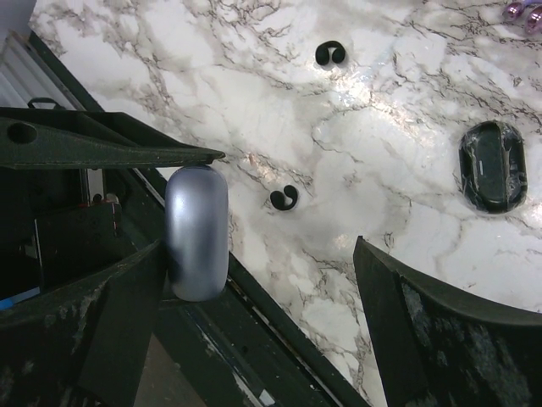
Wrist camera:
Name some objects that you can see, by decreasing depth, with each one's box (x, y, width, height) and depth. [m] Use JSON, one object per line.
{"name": "small black curved clip", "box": [27, 98, 39, 12], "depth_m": 0.517}
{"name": "small black curved clip", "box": [270, 185, 29, 26], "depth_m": 0.323}
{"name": "small black curved clip", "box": [315, 41, 31, 25], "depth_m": 0.298}

